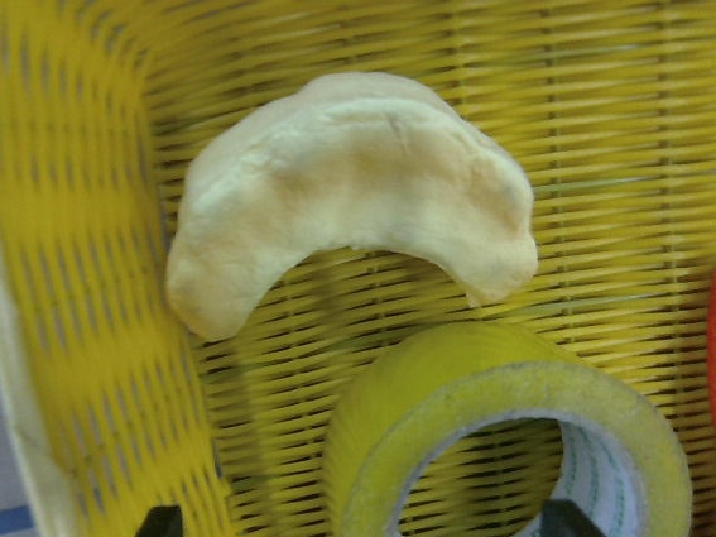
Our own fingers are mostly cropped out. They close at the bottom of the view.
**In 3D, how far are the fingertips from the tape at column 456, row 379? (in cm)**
around 4.8 cm

